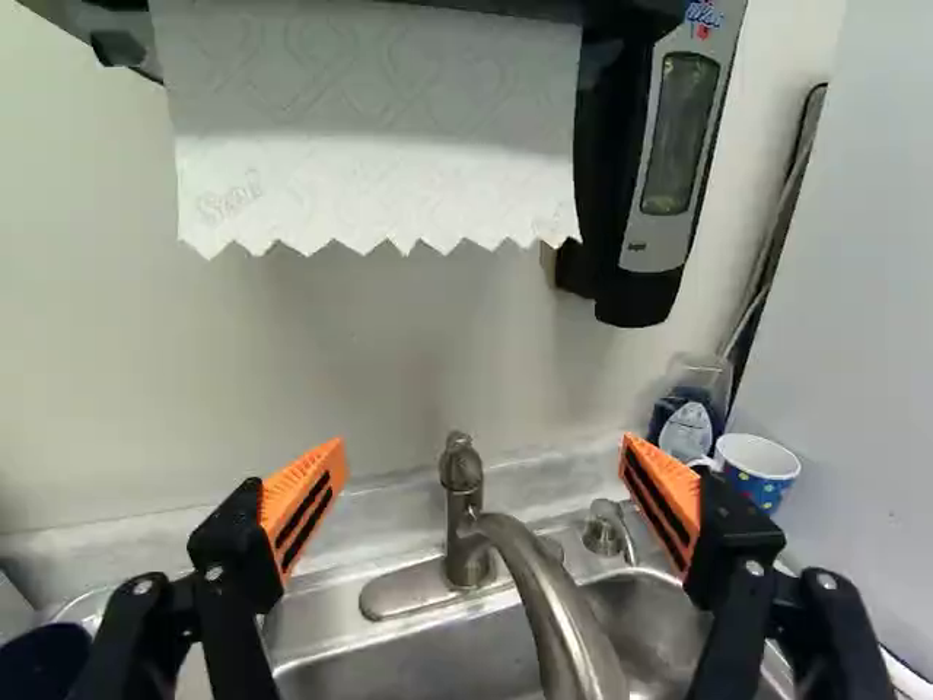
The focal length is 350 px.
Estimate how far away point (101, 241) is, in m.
0.304
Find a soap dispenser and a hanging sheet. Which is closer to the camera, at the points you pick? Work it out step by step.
Soap dispenser: at (671, 161), depth ~ 31.0 cm
Hanging sheet: at (371, 133), depth ~ 17.5 cm
Depths: 17.5 < 31.0
Closer to the camera: hanging sheet
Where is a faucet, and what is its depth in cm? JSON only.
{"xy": [545, 591], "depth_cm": 22.7}
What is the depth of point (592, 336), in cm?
48.3
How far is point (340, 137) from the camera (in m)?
0.172
